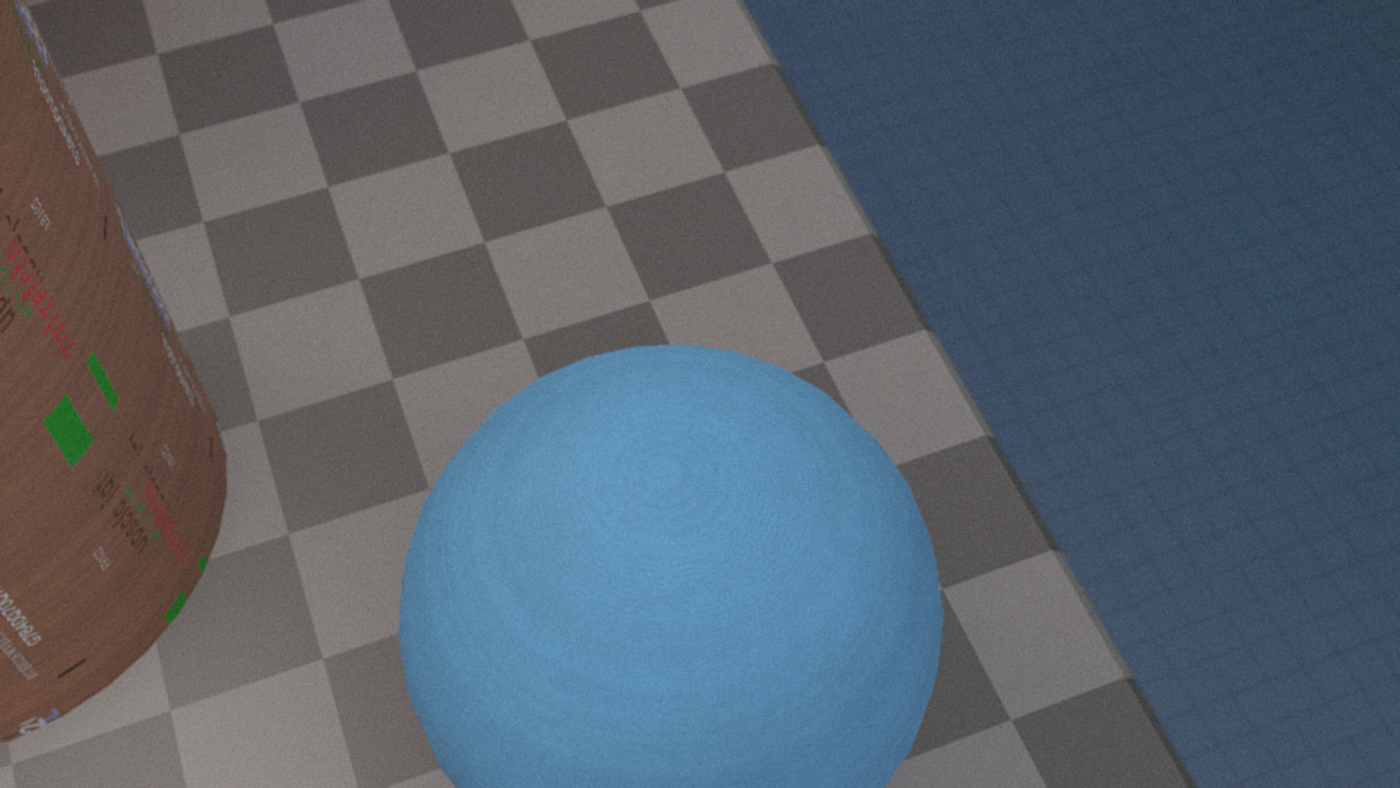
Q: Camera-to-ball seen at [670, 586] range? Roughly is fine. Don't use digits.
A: seventeen centimetres
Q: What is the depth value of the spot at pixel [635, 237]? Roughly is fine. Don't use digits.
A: twenty-eight centimetres
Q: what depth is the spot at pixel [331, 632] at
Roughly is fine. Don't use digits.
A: twenty-four centimetres
